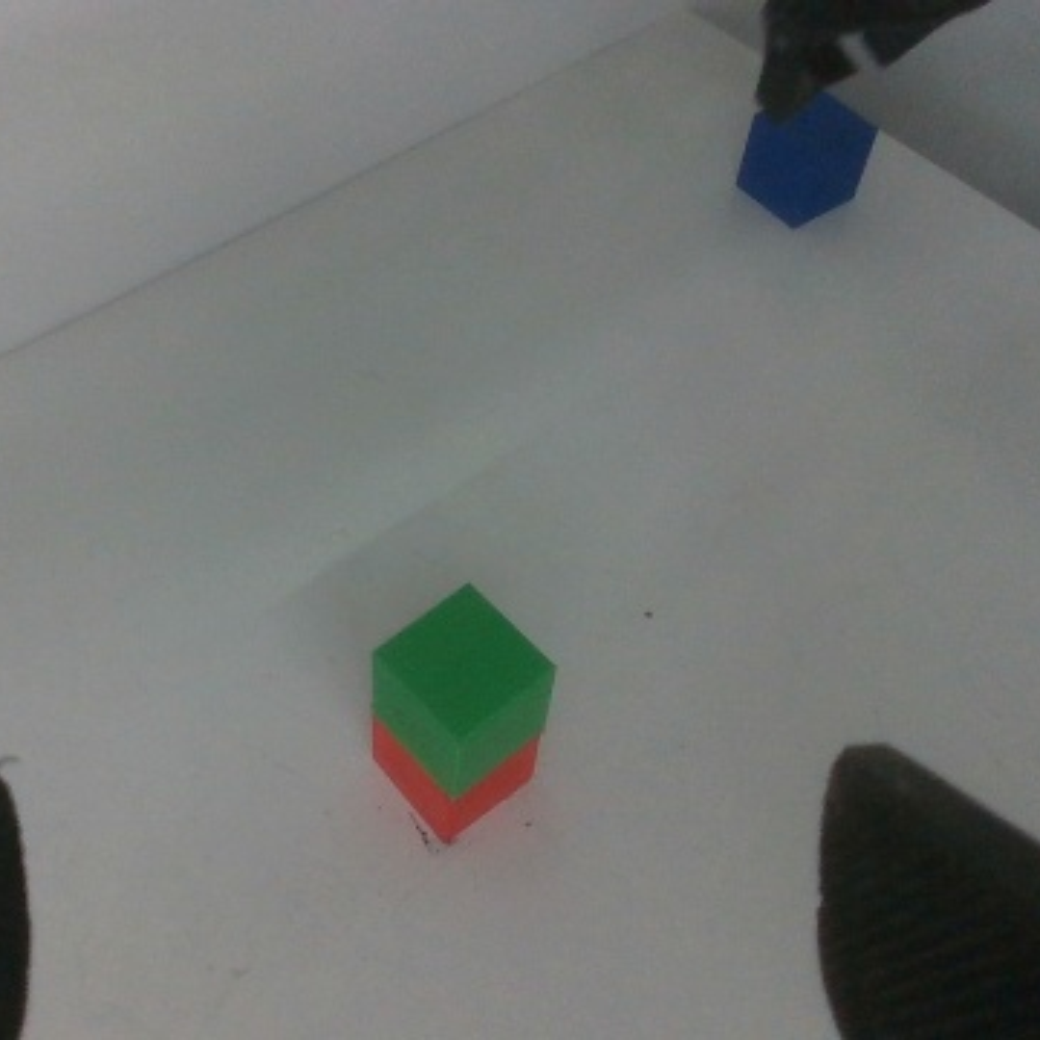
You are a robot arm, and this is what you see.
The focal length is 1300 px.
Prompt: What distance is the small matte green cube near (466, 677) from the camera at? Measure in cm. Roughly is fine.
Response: 49 cm.

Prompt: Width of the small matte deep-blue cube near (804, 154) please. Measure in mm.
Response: 72 mm.

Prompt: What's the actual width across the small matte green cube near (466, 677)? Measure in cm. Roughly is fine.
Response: 6 cm.

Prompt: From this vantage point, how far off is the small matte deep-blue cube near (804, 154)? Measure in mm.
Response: 745 mm.

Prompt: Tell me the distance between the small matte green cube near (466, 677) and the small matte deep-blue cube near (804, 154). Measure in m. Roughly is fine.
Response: 0.43 m.

